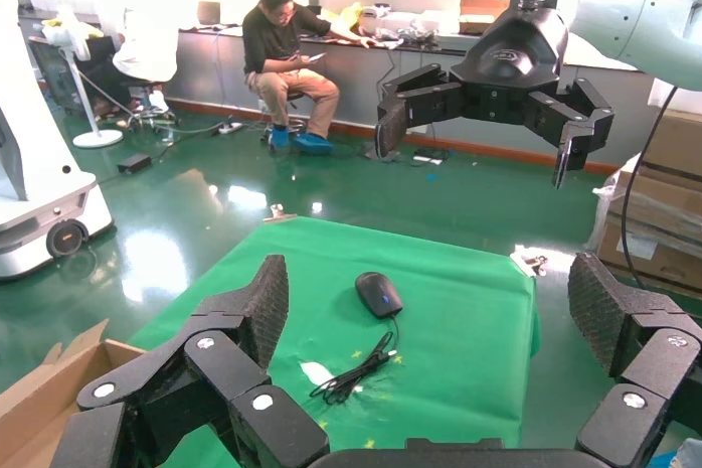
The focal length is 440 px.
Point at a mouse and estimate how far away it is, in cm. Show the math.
Pixel: (377, 293)
Edge pixels: (365, 304), (392, 285)
Apparent span = √((392 - 365)² + (304 - 285)²) = 33 px
Actual span ≈ 5.8 cm
Depth = focal length · actual span / apparent span = 440 · 5.8 / 33 = 77.3 cm
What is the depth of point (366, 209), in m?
2.673
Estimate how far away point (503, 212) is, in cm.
267.9
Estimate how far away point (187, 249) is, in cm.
225.6
